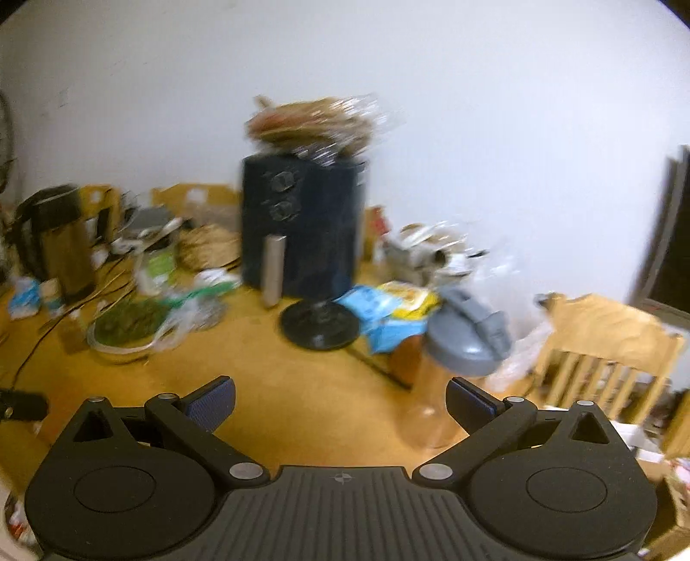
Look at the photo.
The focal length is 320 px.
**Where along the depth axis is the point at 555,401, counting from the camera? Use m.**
Somewhere near 0.568 meters.

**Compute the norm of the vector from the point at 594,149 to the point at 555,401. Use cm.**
Estimated: 73.6 centimeters.

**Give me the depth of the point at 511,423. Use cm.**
7.3 centimeters.

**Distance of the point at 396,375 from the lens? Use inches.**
I'd say 19.2 inches.

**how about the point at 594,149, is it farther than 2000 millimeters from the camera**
No.

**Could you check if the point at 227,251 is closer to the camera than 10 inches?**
No.

